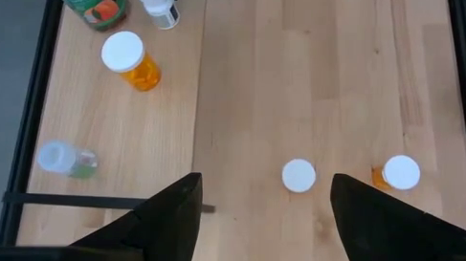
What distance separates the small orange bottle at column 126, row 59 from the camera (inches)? The depth is 12.8 in.
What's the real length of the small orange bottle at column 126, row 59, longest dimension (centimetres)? Roughly 7.2 cm at its longest.
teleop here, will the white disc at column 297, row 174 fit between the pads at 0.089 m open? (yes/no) yes
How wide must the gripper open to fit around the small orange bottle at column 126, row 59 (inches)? Best guess: 1.5 in.
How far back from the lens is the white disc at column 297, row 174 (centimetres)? The camera is 41.9 cm from the white disc at column 297, row 174.
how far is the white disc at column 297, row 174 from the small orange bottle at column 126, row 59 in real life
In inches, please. Roughly 10.0 in.
